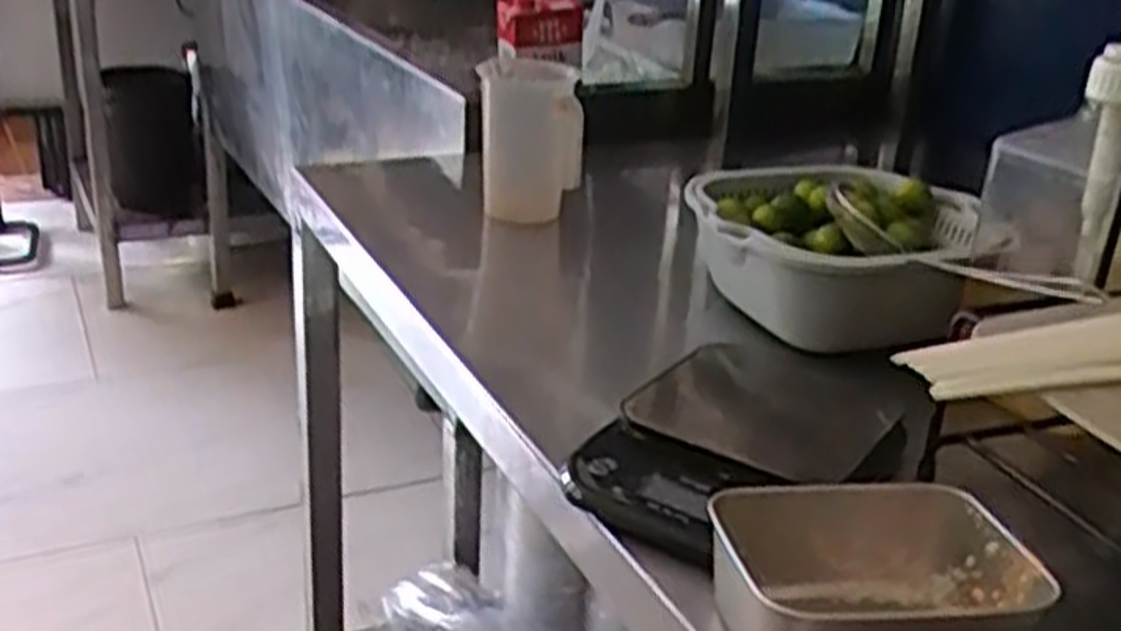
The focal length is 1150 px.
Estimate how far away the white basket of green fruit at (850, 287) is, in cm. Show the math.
Edges: (684, 201), (979, 201)
True size: about 22.2 cm
Apparent size = 979 - 684 = 295 px
Distance = focal length * true size / apparent size = 1150 * 22.2 / 295 = 86.5 cm
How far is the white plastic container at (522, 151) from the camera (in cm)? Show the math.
Edges: (528, 58), (537, 223)
True size: about 15.5 cm
Apparent size = sqrt((537 - 528)^2 + (223 - 58)^2) = 165 px
Distance = focal length * true size / apparent size = 1150 * 15.5 / 165 = 108.0 cm
